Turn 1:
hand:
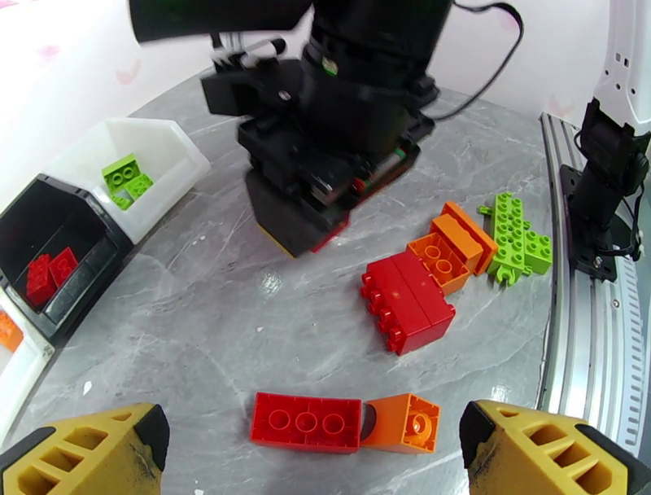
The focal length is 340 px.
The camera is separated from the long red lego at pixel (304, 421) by 0.184 metres.
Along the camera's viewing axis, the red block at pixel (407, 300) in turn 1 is 0.221 metres out.
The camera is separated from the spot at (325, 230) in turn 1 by 0.172 metres.
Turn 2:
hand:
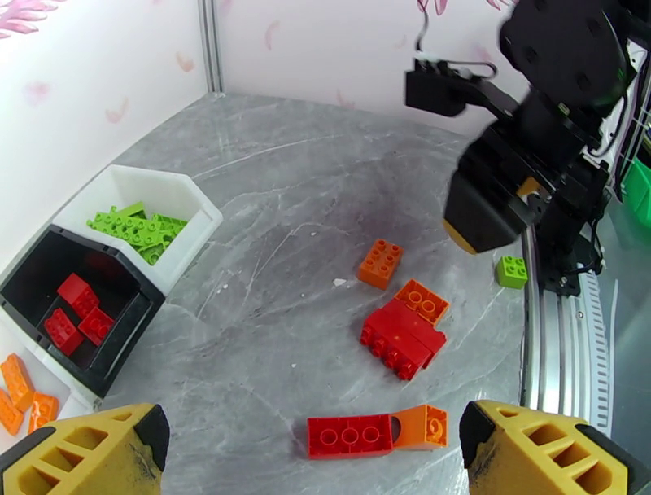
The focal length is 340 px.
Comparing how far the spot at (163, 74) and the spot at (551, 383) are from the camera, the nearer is the spot at (551, 383).
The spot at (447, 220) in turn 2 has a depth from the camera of 0.222 metres.
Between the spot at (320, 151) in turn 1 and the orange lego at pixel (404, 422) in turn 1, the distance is 0.150 metres.
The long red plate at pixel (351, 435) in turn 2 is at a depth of 0.233 metres.
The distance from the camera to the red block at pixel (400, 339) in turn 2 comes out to 0.274 metres.
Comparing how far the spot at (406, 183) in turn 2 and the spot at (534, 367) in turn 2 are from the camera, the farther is the spot at (406, 183) in turn 2.
